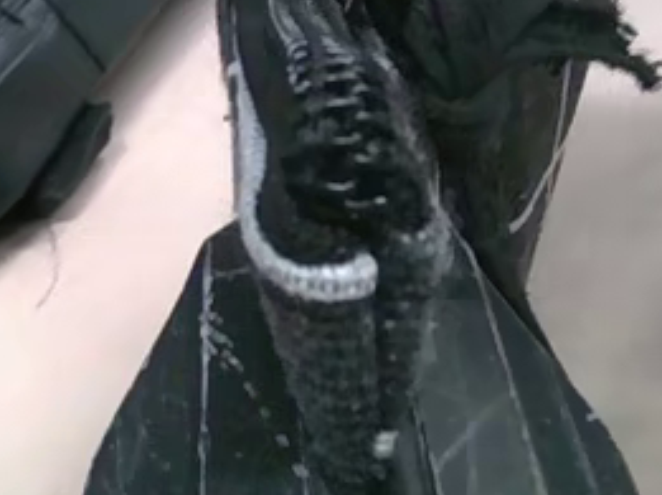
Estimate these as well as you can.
Give me the direct distance from the surface at 564,402 to the surface at 358,67. In centimeters, please. Answer: In the real scene, the surface at 564,402 and the surface at 358,67 are separated by 3 centimetres, point to point.
Can you tell how far the surface at 460,458 is from the camera? In centimeters, please. Answer: Looking through the camera, the surface at 460,458 is about 6 centimetres away.
Quick one: the surface at 417,13 nearer the lens than the surface at 627,338? Return a boolean. Answer: true
What's the camera's distance to the surface at 645,189? In centimeters, please. Answer: The photo places the surface at 645,189 at a depth of 25 centimetres.
Range to the surface at 267,364? In centimeters, please. Answer: From the viewpoint of this photo, the surface at 267,364 is 7 centimetres away.
Please give distance of the surface at 645,189 from the surface at 267,364. In centimeters, please. Answer: The surface at 645,189 and the surface at 267,364 sit about 20 centimetres from each other.
What is the depth value of the surface at 358,67? In centimeters, please. Answer: The distance from the camera to the surface at 358,67 is 7 centimetres.
Check whether the distance from the camera to the surface at 564,402 is below 3 centimetres. Return a boolean. Answer: false
